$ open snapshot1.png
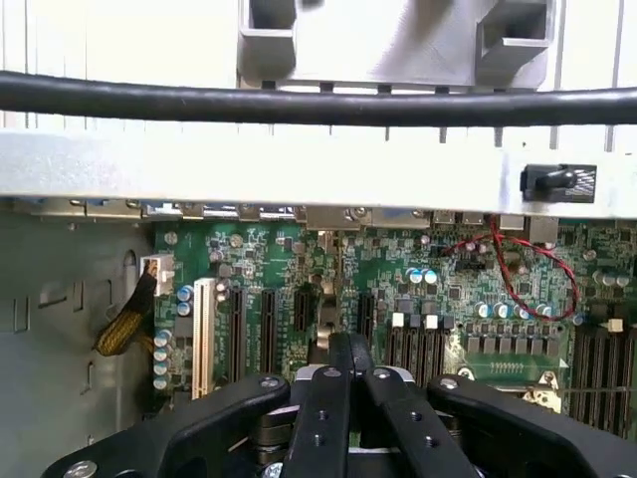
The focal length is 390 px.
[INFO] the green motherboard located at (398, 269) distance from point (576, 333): 125 mm
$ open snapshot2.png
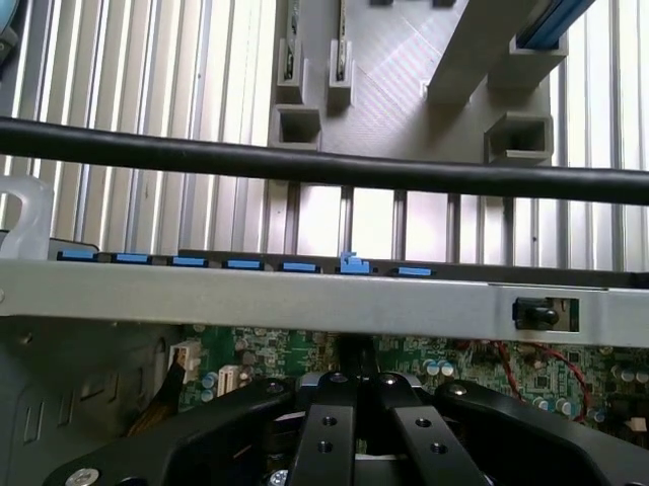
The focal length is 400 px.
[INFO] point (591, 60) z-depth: 303 mm
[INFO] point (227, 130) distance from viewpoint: 300 mm
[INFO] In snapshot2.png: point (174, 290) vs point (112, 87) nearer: Point (174, 290)
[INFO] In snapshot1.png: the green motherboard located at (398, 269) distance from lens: 253 mm
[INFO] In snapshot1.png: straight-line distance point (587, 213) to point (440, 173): 41 mm
